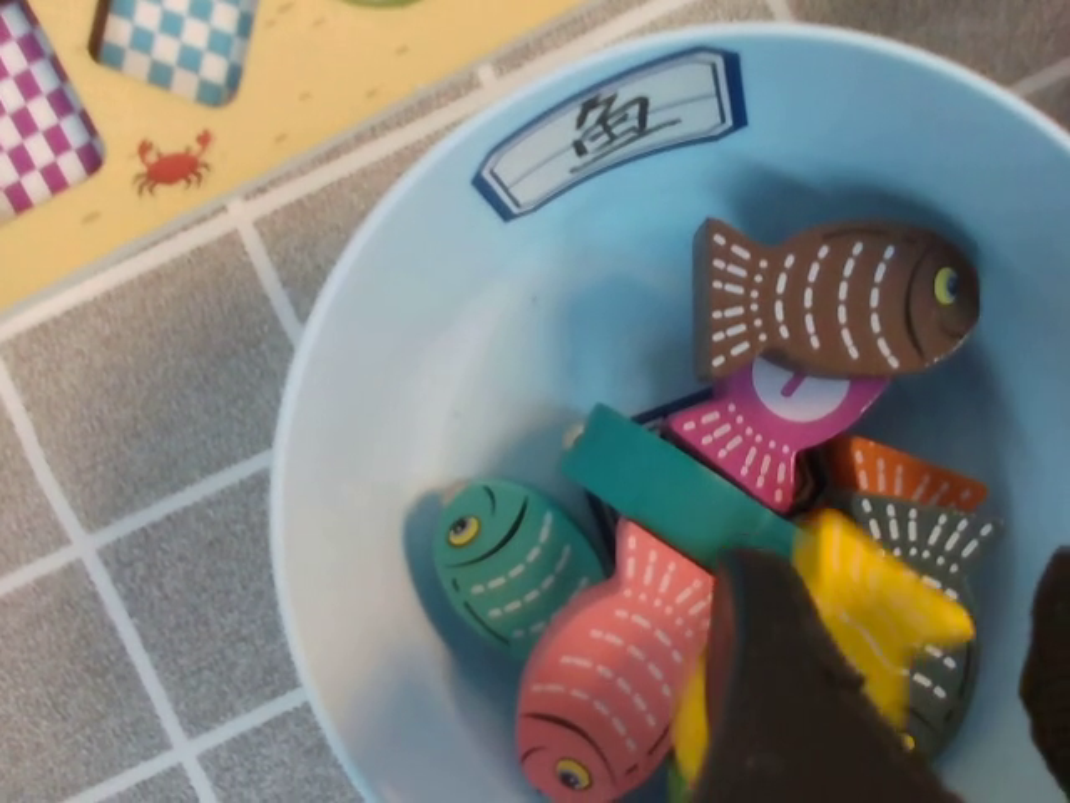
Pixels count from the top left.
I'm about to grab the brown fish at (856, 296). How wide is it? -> 2.1 centimetres.
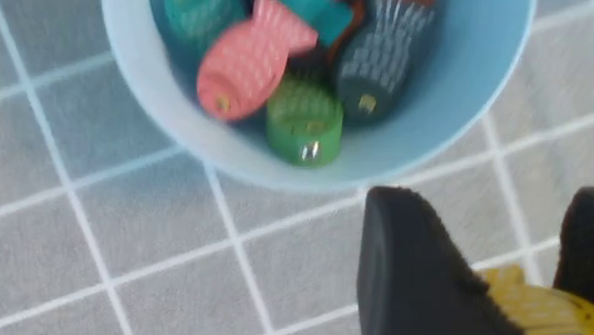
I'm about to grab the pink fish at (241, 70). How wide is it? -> 2.2 centimetres.
